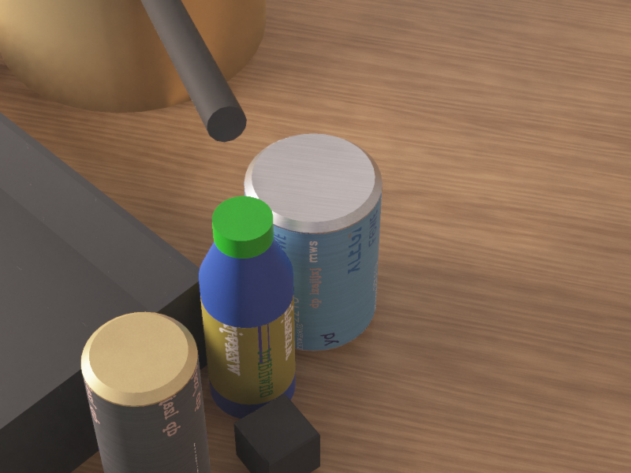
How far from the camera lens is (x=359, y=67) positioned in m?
0.942

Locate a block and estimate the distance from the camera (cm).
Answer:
(278, 439), 69.9 cm

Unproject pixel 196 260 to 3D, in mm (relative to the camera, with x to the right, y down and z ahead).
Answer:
(-73, 15, 823)

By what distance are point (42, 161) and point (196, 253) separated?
11.1cm

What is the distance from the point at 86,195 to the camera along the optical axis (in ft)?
2.510

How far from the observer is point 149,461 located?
0.630 m

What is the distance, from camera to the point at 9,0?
867 millimetres

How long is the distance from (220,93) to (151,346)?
0.163 metres

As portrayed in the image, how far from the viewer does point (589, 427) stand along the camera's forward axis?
0.742m

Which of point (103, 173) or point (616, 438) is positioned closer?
point (616, 438)

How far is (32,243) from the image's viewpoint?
32.62 inches

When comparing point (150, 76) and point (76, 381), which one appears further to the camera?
point (150, 76)

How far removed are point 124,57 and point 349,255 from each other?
247 millimetres

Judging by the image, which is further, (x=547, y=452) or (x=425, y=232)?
(x=425, y=232)

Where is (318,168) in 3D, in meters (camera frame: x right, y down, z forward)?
(0.001, -0.037, 0.722)

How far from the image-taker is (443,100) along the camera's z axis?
3.017 ft

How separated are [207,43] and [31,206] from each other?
0.161 meters

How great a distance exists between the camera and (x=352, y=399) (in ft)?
2.477
